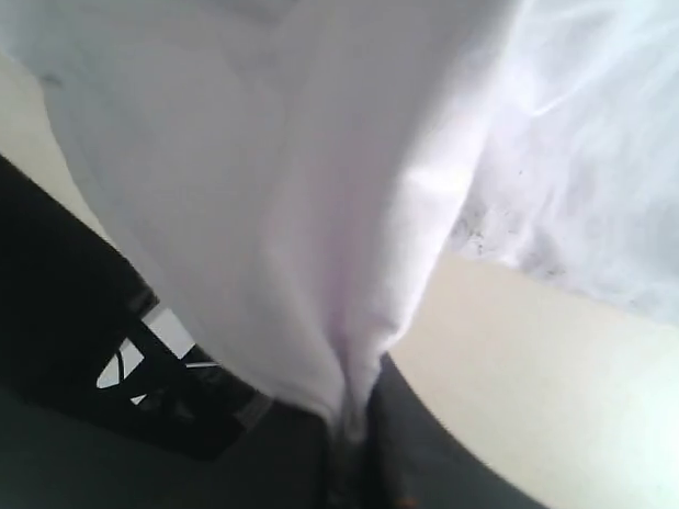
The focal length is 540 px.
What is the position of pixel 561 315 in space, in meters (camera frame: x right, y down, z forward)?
(0.111, 0.030, 0.274)

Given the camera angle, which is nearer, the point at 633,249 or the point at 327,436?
the point at 327,436

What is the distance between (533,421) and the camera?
302 mm

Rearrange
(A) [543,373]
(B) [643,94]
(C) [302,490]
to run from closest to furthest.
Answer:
(C) [302,490], (B) [643,94], (A) [543,373]

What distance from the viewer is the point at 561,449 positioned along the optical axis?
307 mm

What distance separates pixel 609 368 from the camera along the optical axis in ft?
0.938

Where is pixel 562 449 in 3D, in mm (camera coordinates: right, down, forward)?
(124, 108, 307)

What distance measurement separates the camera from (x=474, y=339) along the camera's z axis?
282 mm

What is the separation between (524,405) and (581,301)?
0.068 metres

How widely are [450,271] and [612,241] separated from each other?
74 millimetres

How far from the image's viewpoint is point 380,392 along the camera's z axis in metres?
0.093

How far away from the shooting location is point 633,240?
9.76 inches

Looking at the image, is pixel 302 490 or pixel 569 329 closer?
pixel 302 490

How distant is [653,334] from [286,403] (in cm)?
24.9

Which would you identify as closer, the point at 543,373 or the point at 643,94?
the point at 643,94

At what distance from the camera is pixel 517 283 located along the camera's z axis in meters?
0.266

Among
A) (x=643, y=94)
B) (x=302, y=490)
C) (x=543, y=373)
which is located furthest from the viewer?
(x=543, y=373)

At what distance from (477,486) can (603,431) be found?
274 mm

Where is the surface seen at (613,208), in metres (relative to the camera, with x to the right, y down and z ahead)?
(0.123, -0.021, 0.243)

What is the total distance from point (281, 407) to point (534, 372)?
0.765 feet

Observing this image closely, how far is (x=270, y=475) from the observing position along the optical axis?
7.0 cm

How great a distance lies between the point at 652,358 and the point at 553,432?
0.066 m

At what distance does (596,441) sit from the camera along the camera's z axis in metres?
0.304
